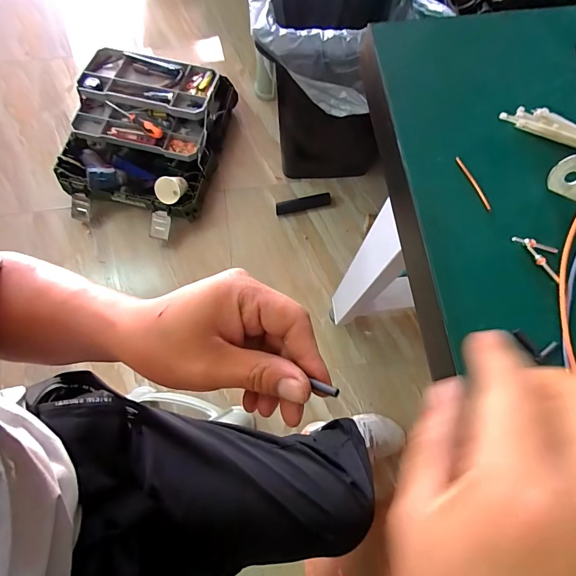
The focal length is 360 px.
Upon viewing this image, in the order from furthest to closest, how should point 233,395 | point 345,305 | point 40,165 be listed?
point 40,165
point 233,395
point 345,305

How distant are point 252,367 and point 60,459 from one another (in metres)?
0.298

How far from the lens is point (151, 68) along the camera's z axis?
106.2cm

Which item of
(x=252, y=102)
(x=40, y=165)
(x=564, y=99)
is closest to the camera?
(x=564, y=99)

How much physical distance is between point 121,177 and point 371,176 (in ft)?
2.490

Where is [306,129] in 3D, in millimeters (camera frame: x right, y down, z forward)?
(54, -459, 1049)

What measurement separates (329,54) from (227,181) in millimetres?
626

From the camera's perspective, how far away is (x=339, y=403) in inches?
40.31

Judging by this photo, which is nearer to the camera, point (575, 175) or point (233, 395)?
point (575, 175)

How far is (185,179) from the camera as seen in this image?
1075 mm

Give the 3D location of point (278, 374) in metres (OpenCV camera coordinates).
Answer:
(-0.005, 0.045, 0.190)

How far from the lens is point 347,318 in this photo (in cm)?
93.6

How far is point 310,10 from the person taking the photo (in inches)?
35.00

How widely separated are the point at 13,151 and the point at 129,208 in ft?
1.534

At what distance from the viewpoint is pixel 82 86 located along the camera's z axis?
0.998 m

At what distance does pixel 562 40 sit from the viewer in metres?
0.279

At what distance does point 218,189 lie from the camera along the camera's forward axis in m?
1.224

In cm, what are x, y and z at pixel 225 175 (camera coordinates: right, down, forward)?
(-21.5, -39.0, 124.9)

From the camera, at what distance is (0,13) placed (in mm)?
1270

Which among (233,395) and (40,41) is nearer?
(233,395)

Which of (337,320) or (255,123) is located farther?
(255,123)

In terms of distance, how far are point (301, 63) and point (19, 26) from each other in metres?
1.200

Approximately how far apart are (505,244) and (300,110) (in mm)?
878
